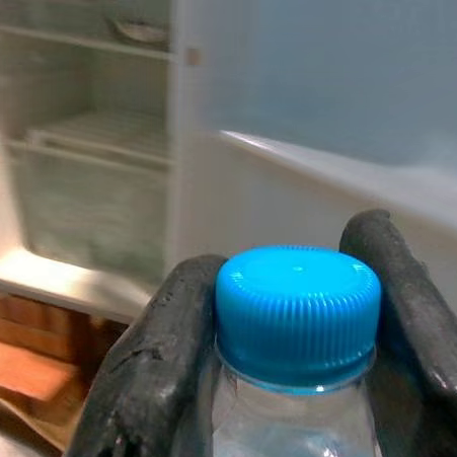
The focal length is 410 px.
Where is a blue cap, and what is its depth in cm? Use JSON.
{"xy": [298, 306], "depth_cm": 6.5}
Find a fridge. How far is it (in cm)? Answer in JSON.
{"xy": [231, 161], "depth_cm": 36.9}
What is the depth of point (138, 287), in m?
0.735
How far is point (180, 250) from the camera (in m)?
0.438
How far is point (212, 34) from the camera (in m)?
0.333
